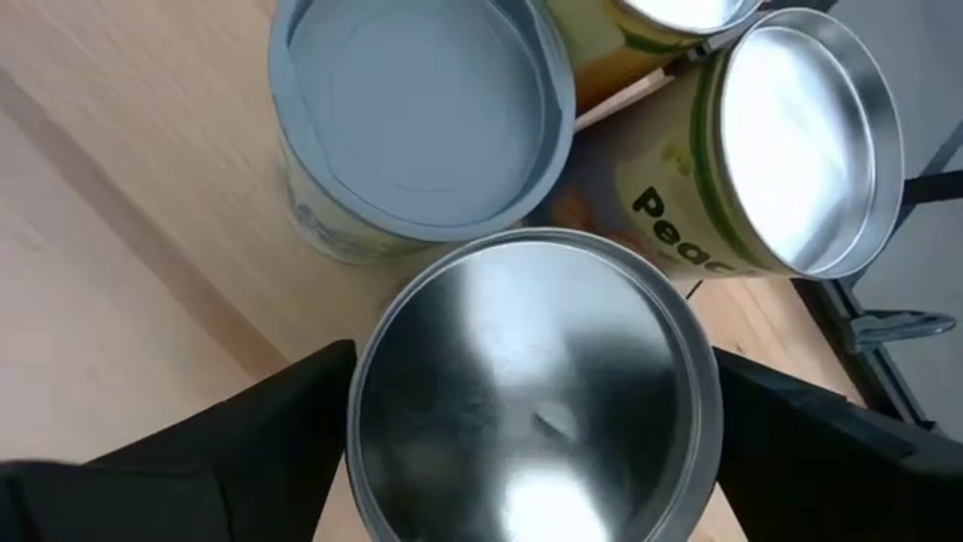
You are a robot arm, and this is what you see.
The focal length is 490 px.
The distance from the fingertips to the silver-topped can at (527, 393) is 1 in.
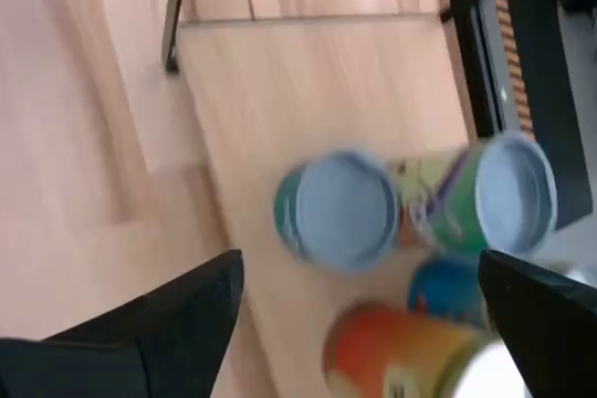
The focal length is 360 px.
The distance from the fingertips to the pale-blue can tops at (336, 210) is 4 in.
